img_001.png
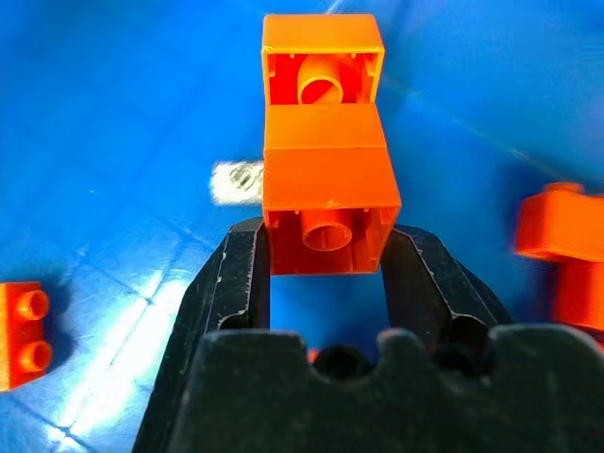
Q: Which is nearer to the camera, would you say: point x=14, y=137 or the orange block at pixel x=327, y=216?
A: The orange block at pixel x=327, y=216
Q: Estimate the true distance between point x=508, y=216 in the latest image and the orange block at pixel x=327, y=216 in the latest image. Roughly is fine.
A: 7 centimetres
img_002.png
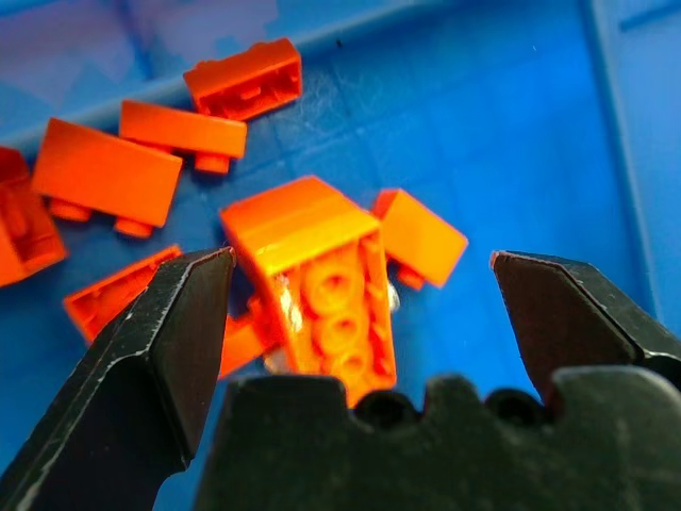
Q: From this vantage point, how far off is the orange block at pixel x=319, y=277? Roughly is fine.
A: 12 centimetres
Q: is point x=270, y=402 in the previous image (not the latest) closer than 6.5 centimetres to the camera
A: Yes
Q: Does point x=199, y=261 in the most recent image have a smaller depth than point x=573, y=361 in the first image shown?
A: No
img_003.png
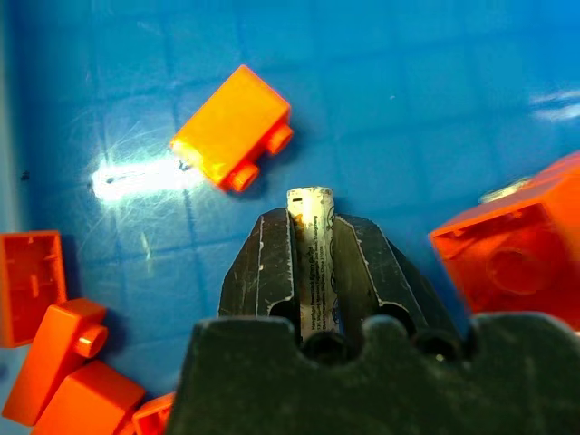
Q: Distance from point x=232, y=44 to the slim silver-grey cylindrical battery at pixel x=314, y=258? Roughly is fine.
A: 8 centimetres
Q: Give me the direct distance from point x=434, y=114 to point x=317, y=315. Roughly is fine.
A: 8 centimetres
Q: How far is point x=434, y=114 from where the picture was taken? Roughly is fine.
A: 12 centimetres
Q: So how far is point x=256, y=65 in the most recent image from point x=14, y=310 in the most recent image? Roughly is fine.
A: 10 centimetres
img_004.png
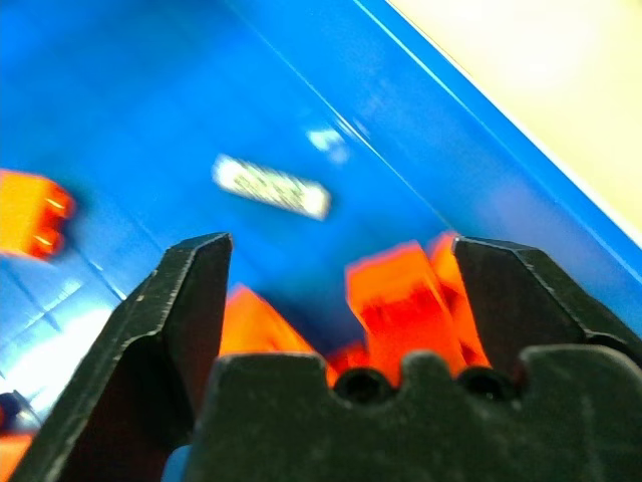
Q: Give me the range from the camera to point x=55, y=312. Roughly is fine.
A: 15 centimetres
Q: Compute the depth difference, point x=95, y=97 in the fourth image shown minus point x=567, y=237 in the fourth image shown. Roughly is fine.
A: 5 centimetres
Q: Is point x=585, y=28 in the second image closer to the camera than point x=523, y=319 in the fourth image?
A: No
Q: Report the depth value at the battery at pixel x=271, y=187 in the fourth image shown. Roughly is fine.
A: 17 centimetres
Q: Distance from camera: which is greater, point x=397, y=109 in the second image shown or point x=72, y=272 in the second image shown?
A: Point x=397, y=109 in the second image shown
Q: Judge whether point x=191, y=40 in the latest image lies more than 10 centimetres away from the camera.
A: Yes
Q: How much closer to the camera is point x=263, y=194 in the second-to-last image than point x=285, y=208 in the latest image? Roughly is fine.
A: 6 centimetres
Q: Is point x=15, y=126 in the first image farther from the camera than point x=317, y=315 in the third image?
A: Yes
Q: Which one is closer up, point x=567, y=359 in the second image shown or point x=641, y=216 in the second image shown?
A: Point x=567, y=359 in the second image shown
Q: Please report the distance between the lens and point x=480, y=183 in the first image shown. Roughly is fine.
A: 13 centimetres
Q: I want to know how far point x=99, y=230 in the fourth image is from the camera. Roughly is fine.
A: 16 centimetres
